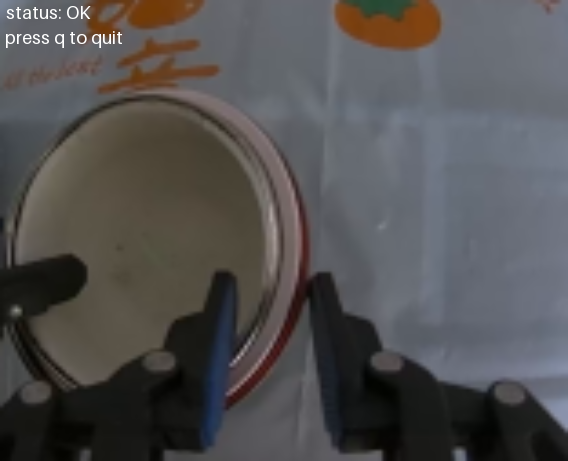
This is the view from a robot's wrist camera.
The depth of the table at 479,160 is 19 centimetres.
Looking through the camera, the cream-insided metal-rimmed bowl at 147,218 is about 17 centimetres away.
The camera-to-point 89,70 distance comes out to 24 centimetres.
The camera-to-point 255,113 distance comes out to 21 centimetres.
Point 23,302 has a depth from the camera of 12 centimetres.
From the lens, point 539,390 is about 15 centimetres away.
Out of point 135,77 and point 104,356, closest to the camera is point 104,356.
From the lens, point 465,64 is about 20 centimetres away.
